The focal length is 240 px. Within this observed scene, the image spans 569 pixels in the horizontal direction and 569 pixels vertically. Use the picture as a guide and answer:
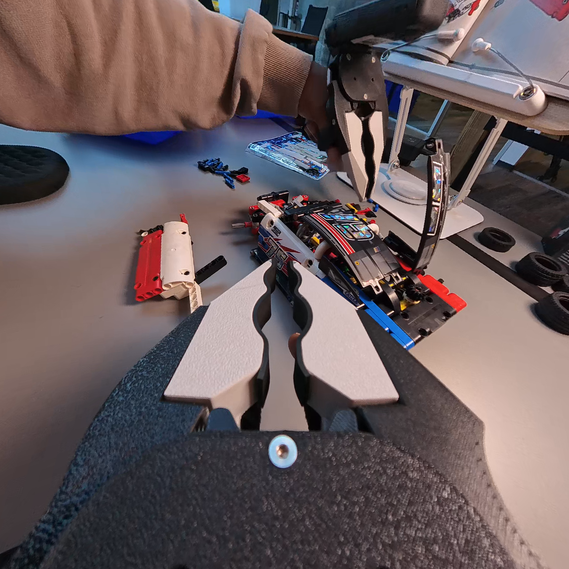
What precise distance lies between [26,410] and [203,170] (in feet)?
1.170

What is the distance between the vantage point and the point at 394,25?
0.215 m

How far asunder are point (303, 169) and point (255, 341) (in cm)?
42.8

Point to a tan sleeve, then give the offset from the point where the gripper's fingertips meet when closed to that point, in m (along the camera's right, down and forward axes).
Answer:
(138, 61), offset (-0.152, -0.218, 0.097)

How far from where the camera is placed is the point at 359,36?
0.241 m

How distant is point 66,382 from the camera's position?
0.162 m

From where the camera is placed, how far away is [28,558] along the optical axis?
0.131 feet

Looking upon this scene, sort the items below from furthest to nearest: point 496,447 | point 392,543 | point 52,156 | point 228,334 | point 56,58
point 52,156, point 56,58, point 496,447, point 228,334, point 392,543

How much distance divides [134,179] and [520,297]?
0.525 metres

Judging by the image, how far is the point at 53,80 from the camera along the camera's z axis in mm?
230

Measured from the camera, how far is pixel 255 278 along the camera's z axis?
0.375ft

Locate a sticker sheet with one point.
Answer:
(289, 157)

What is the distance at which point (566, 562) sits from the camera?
134mm

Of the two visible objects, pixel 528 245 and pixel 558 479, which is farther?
pixel 528 245

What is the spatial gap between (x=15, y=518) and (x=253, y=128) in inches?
25.77

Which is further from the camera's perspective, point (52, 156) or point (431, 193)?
point (52, 156)

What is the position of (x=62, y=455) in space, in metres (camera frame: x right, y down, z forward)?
(-0.127, 0.098, 0.137)

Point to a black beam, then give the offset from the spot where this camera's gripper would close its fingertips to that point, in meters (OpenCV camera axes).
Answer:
[211,268], offset (-0.068, -0.001, 0.069)

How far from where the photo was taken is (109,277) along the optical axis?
0.225 meters

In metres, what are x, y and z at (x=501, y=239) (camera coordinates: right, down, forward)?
(0.322, -0.068, 0.355)
